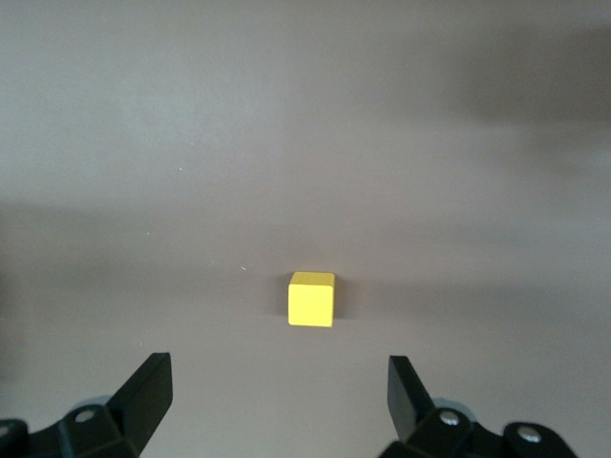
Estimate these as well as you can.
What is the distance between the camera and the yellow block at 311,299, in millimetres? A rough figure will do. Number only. 417
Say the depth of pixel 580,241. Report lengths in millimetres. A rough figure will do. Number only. 421
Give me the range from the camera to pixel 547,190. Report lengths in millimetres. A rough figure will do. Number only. 414
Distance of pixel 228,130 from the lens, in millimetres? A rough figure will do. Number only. 440
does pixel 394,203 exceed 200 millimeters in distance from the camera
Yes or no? yes
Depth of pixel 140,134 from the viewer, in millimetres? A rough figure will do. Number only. 452
